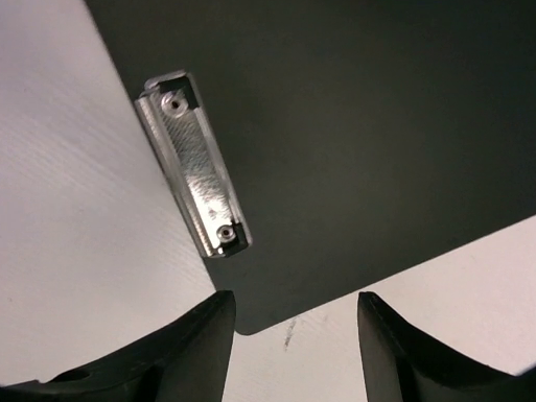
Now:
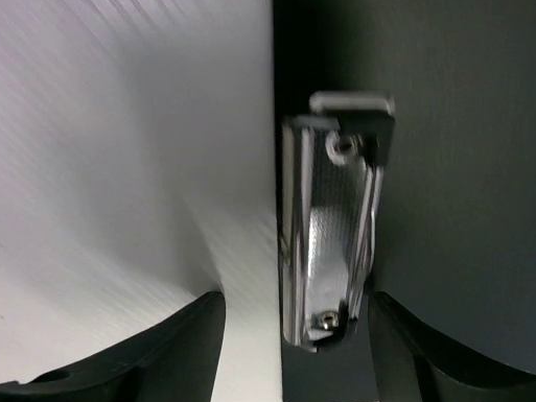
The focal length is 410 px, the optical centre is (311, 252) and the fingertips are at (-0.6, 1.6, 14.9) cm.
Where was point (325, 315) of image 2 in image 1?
[222, 230]
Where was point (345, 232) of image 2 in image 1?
[205, 164]
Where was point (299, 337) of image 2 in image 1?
[210, 251]
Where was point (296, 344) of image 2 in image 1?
[208, 255]
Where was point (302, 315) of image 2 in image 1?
[206, 234]
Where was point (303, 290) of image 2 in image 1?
[199, 215]
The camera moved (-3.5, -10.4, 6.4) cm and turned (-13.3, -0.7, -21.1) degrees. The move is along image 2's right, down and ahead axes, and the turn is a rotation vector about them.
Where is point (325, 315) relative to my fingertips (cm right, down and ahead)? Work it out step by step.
Match in image 1: (222, 230)
Lens distortion: small
Without the rotation = (222, 230) rotated by (13.3, 0.7, 21.1) degrees = (255, 102)
Parallax in y = 102 - 315 = -213 px
Pixels from centre = 102 - 252 = -150 px
Depth = (focal length * move down - pixels from centre * move ahead) / parallax = (410 * (-10.4) - (-150) * 6.4) / (-213) = (-4264 - (-960)) / (-213) = -3304 / (-213) = 15.5 cm
Right of the camera = (x - centre x) * depth / focal length = (325 - 311) * 15.5 / 410 = 0.5 cm
Down from the camera = (y - centre y) * depth / focal length = (315 - 252) * 15.5 / 410 = 2.4 cm
From the fingertips = (right, down, depth) - fingertips = (0.5, 2.4, 15.5) - (-0.6, 1.6, 14.9) = (1.1, 0.8, 0.6) cm
Would closing now pinch that exact spot? yes
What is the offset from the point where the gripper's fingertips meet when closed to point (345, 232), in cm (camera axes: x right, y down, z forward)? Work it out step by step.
Match in image 1: (205, 164)
Lens distortion: small
Without the rotation = (205, 164) rotated by (13.3, 0.7, 21.1) degrees = (261, 24)
Parallax in y = 24 - 232 = -208 px
Pixels from centre = 24 - 252 = -228 px
Depth = (focal length * move down - pixels from centre * move ahead) / parallax = (410 * (-10.4) - (-228) * 6.4) / (-208) = (-4264 - (-1459.2)) / (-208) = -2804.8 / (-208) = 13.5 cm
Right of the camera = (x - centre x) * depth / focal length = (345 - 311) * 13.5 / 410 = 1.1 cm
Down from the camera = (y - centre y) * depth / focal length = (232 - 252) * 13.5 / 410 = -0.7 cm
From the fingertips = (right, down, depth) - fingertips = (1.1, -0.7, 13.5) - (-0.6, 1.6, 14.9) = (1.7, -2.3, -1.4) cm
Would closing now pinch that exact spot? no
